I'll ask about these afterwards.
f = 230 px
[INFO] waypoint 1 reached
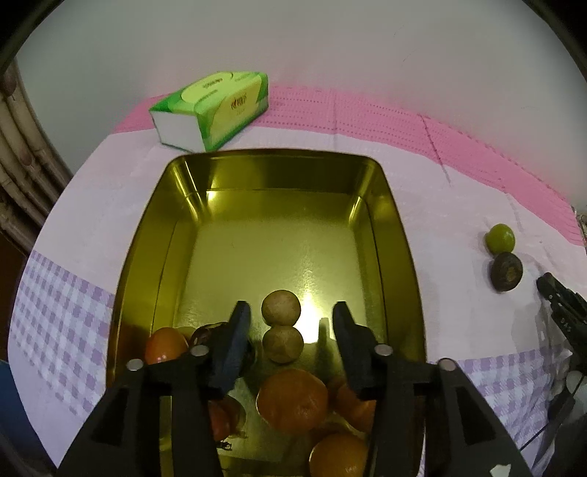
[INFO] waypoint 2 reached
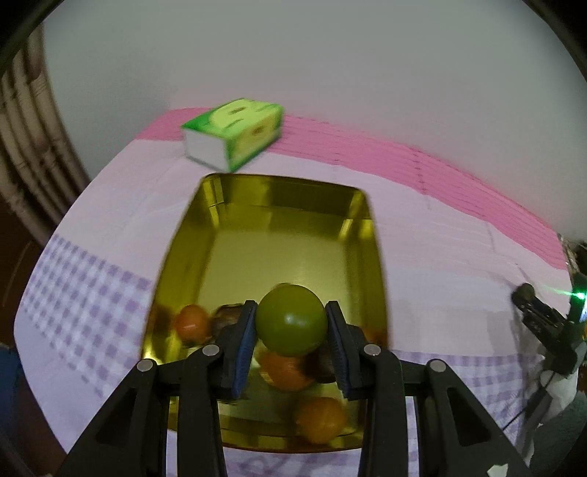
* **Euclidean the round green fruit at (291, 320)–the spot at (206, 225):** 17.5 cm
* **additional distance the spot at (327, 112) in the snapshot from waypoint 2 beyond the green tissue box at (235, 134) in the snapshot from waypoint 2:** 13.2 cm
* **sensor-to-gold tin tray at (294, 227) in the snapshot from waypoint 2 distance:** 24.6 cm
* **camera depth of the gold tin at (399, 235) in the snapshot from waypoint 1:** 13.3 cm
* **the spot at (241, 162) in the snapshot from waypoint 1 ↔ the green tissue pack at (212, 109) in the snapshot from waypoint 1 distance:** 8.7 cm
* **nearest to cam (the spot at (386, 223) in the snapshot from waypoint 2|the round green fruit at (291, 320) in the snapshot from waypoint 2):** The round green fruit at (291, 320) in the snapshot from waypoint 2
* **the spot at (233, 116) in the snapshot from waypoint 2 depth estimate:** 26.5 cm
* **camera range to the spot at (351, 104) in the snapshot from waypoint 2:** 35.5 cm
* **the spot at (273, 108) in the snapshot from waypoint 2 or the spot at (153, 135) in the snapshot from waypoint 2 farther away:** The spot at (153, 135) in the snapshot from waypoint 2
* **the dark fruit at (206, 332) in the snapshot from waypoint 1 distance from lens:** 12.2 cm
